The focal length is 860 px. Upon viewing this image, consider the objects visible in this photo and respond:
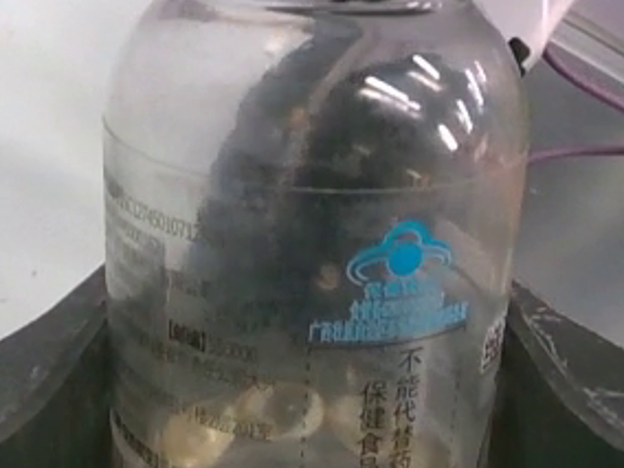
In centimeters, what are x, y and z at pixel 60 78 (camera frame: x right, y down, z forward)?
(-14.7, -9.1, 49.4)

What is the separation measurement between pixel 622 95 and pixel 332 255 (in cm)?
71.7

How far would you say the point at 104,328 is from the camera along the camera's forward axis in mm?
112

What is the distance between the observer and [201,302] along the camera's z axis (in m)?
0.095

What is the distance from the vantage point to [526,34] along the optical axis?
0.423 m

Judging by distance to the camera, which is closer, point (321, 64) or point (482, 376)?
point (321, 64)

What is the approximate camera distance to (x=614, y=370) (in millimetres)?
99

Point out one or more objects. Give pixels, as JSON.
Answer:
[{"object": "clear labelled bottle", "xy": [299, 332]}]

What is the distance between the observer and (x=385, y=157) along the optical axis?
0.088m

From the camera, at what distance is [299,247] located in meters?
0.090

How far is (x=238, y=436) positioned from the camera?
10.0 centimetres

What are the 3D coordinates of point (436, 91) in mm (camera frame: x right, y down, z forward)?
(13, -15, 90)

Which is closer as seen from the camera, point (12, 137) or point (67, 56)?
point (12, 137)

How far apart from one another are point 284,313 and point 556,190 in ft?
1.889

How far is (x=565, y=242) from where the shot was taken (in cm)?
61.2

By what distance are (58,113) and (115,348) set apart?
0.398m

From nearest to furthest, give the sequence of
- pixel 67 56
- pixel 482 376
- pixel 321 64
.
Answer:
pixel 321 64
pixel 482 376
pixel 67 56

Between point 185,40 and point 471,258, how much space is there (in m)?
0.040
